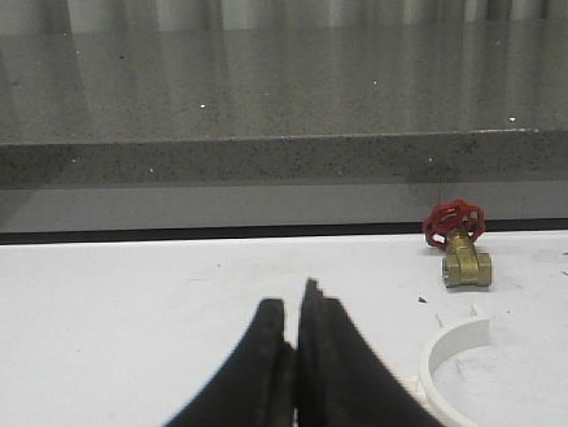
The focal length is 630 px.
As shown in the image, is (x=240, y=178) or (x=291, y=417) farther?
(x=240, y=178)

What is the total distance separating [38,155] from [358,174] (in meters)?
0.28

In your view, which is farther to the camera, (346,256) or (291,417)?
(346,256)

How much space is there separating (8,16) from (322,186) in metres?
0.84

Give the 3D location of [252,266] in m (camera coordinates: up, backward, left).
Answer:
(-0.045, -0.535, 0.027)

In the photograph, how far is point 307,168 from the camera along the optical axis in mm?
558

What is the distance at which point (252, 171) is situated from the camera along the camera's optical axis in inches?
22.22

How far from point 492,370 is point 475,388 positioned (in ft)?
0.07

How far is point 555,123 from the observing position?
1.785 feet

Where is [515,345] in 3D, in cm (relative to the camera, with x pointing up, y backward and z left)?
(-8.8, -42.3, -15.4)

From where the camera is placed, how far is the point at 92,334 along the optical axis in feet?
1.51

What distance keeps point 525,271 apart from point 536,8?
786mm

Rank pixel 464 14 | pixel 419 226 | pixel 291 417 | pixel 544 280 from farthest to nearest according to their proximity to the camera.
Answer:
1. pixel 464 14
2. pixel 419 226
3. pixel 544 280
4. pixel 291 417

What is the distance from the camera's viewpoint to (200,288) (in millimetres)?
507

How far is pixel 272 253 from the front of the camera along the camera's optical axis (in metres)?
0.55

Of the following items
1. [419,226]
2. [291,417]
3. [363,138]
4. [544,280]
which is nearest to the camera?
[291,417]

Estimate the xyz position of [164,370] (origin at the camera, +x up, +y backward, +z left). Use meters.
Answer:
(-0.101, -0.418, 0.077)

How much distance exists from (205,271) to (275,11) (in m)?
0.76

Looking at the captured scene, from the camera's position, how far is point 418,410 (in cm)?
8.2

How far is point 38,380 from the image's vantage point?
41.4 centimetres

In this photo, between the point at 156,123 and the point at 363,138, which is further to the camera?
the point at 156,123

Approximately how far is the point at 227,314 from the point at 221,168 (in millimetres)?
148

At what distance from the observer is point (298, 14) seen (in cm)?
116.8
